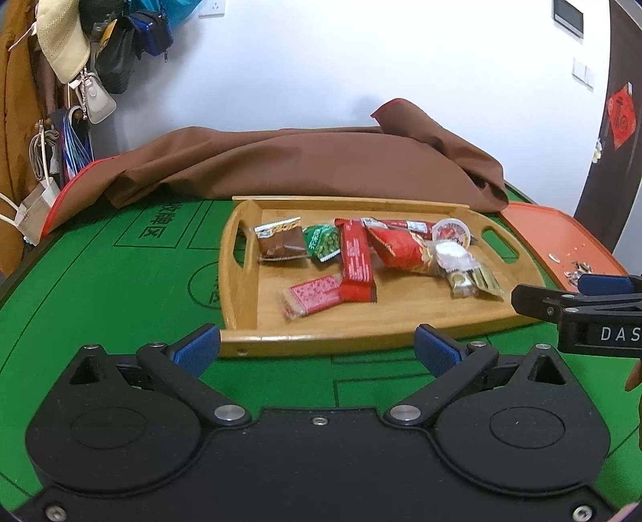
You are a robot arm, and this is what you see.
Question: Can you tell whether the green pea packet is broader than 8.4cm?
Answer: No

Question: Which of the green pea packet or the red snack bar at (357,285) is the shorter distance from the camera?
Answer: The red snack bar

